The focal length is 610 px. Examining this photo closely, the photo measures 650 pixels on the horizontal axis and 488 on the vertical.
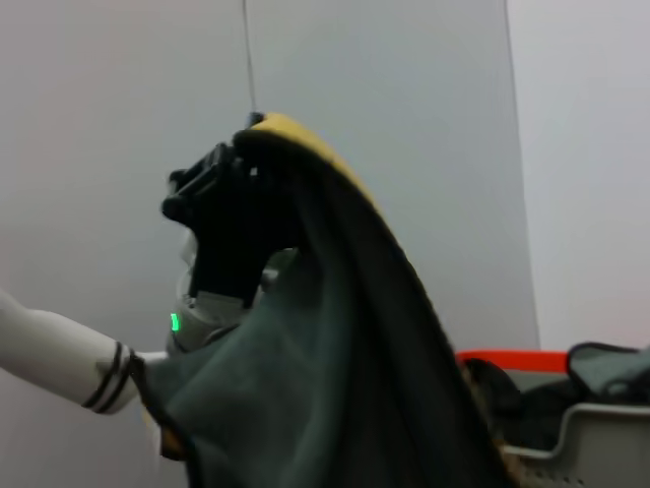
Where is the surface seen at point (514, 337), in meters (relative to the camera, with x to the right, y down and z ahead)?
(0.264, 0.132, 0.895)

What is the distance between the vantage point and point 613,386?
1.819ft

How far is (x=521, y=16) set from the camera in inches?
36.36

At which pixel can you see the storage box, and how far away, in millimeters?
[589,432], 415 millimeters

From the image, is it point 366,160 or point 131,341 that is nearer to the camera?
point 131,341

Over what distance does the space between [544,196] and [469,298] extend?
0.18m

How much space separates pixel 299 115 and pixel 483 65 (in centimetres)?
30.5

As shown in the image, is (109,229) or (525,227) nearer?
(109,229)

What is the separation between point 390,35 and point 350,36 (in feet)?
0.20

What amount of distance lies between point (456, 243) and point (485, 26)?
0.34 m

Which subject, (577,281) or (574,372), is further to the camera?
(577,281)

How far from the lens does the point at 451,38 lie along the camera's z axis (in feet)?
3.00

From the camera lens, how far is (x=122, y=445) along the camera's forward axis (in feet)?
2.36

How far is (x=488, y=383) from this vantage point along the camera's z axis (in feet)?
2.35

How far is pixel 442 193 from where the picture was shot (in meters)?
0.88

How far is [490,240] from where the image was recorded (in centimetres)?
89.9

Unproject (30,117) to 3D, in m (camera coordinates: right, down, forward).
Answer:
(-0.346, -0.148, 0.716)

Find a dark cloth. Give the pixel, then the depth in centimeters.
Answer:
(609, 364), 60.9 centimeters

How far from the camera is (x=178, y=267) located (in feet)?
2.47
